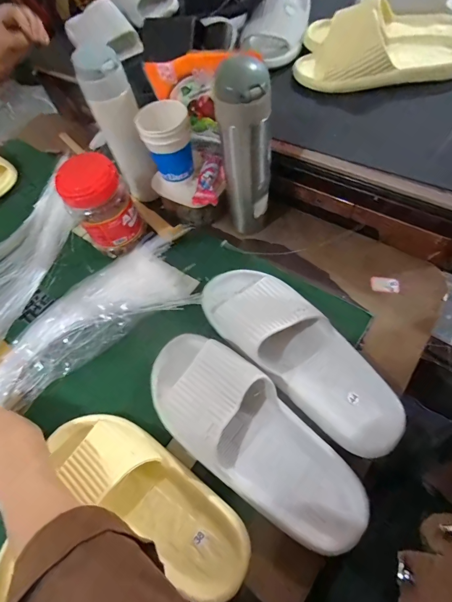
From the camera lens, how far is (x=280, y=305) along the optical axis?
380mm

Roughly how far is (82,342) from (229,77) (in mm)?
371

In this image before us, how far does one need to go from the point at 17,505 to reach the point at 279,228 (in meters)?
0.48

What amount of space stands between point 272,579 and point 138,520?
0.14 meters

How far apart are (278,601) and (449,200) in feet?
1.55

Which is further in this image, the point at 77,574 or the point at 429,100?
the point at 429,100

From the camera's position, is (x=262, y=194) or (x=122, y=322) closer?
(x=122, y=322)

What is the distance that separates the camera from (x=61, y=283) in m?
0.52

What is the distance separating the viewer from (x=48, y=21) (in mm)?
1031

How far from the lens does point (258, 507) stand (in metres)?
0.31

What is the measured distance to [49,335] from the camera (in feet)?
1.44

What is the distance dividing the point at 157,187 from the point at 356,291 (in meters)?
0.34

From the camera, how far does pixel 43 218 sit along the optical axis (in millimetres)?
559

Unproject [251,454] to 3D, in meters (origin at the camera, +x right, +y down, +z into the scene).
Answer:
(0.028, 0.163, 0.334)

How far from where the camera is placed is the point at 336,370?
0.37 m

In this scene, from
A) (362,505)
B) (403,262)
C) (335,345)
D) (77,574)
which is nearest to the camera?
(77,574)

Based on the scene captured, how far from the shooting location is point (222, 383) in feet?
1.10

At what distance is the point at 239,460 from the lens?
1.086ft

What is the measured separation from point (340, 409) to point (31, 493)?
1.044 ft

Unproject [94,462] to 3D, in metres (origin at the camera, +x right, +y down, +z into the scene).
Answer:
(-0.135, 0.167, 0.324)

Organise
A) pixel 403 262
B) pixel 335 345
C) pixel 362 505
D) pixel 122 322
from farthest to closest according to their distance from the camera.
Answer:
pixel 403 262 > pixel 122 322 > pixel 335 345 > pixel 362 505

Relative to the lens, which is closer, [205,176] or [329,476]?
[329,476]

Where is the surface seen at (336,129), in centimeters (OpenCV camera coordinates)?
(17.7, -27.5, 50.2)
